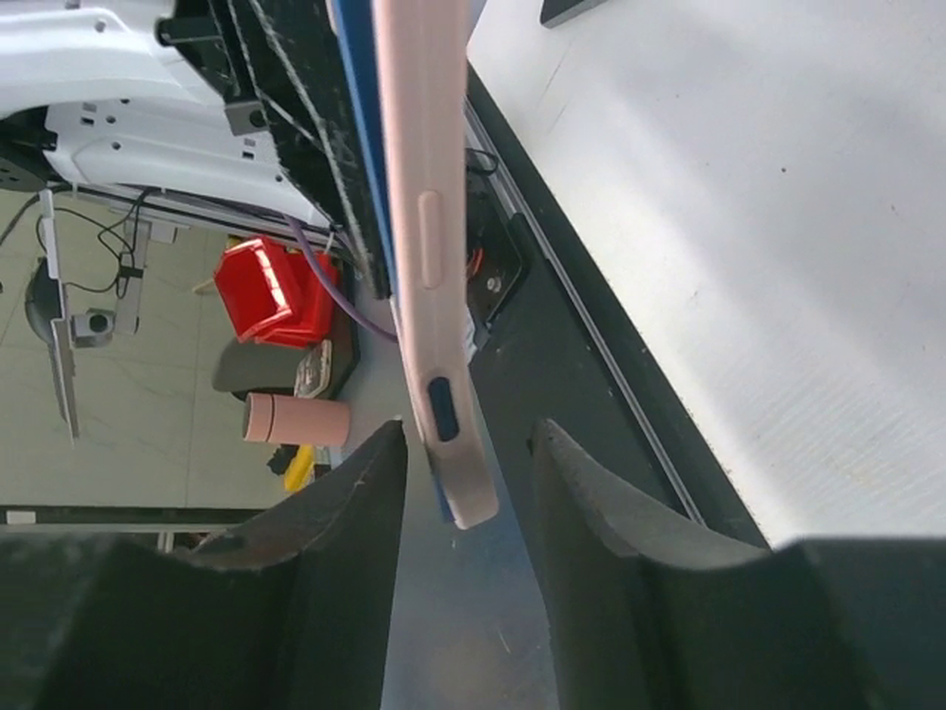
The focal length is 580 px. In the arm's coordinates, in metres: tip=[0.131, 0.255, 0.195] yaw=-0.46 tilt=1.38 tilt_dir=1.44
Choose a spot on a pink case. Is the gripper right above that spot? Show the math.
Pink case: pixel (419, 33)
Going straight down, the gripper lands at: (851, 474)
Offset right in the image: about 0.075 m, after correcting for the viewing angle (in raw pixels, the point is left of the landing spot)
Offset up in the image: about 0.033 m
Image right, in the arm's axes = (cos(yaw), sin(yaw)) = (cos(-0.46), sin(-0.46)) = (0.896, -0.444)
Image up, in the arm's axes = (-sin(yaw), cos(yaw)) = (0.444, 0.896)
Move = offset right * image right + offset up * image up = 0.075 * (0.896, -0.444) + 0.033 * (0.444, 0.896) = (0.082, -0.004) m
Goal = tip + move = (0.131, 0.255) + (0.082, -0.004) = (0.213, 0.251) m
Length of the move = sqrt(0.082^2 + (-0.004)^2) = 0.082 m
Lined up (within 0.02 m)? 0.082 >= 0.02, so no
